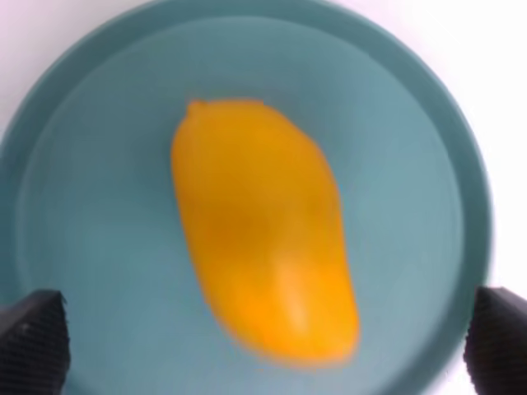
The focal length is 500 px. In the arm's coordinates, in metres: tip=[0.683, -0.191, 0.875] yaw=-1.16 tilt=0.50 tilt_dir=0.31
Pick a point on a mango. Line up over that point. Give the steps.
Mango: pixel (262, 228)
Going straight down, the gripper lands at: (255, 297)
Error right in the image ≈ 0.002 m
Error up in the image ≈ 0.025 m
Image right, in the arm's axes = (cos(yaw), sin(yaw)) = (cos(-1.16), sin(-1.16)) = (0.399, -0.917)
Image up, in the arm's axes = (-sin(yaw), cos(yaw)) = (0.917, 0.399)
Move = error right × image right + error up × image up = 0.002 × (0.399, -0.917) + 0.025 × (0.917, 0.399) = (0.024, 0.008) m
New position = tip + move = (0.683, -0.191) + (0.024, 0.008) = (0.707, -0.183) m
Distance to move = √(0.024² + 0.008²) = 0.025 m
Already lined up (within 0.02 m)? 0.025 ≥ 0.02, so no
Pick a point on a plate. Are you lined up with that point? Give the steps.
Plate: pixel (412, 164)
Going straight down, the gripper lands at: (255, 297)
Error right in the image ≈ 0.080 m
Error up in the image ≈ 0.059 m
Image right, in the arm's axes = (cos(yaw), sin(yaw)) = (cos(-1.16), sin(-1.16)) = (0.399, -0.917)
Image up, in the arm's axes = (-sin(yaw), cos(yaw)) = (0.917, 0.399)
Move = error right × image right + error up × image up = 0.080 × (0.399, -0.917) + 0.059 × (0.917, 0.399) = (0.086, -0.050) m
New position = tip + move = (0.683, -0.191) + (0.086, -0.050) = (0.769, -0.241) m
Distance to move = √(0.086² + (-0.050)²) = 0.099 m
Lined up (within 0.02 m)? 0.099 ≥ 0.02, so no
